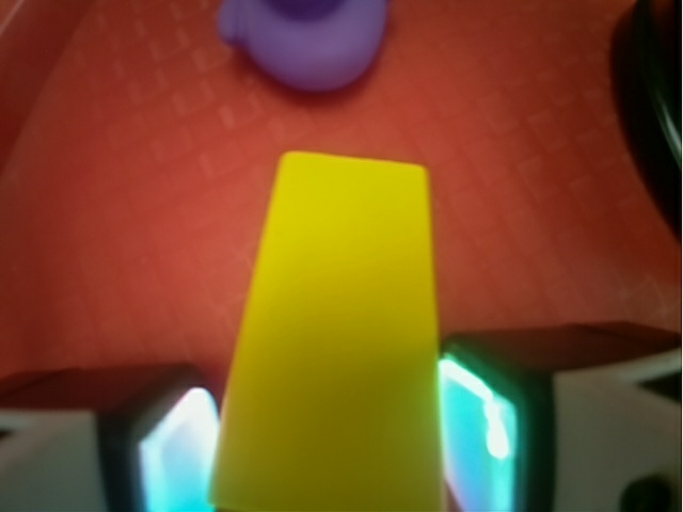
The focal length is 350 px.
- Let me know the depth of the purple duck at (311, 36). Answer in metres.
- ~0.061 m
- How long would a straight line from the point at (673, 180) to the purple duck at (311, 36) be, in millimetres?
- ~80 mm
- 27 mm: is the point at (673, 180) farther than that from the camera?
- yep
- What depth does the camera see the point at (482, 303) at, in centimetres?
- ~6.9 cm
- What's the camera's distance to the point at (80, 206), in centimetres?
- ~7.0 cm
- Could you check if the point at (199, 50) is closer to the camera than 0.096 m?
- yep
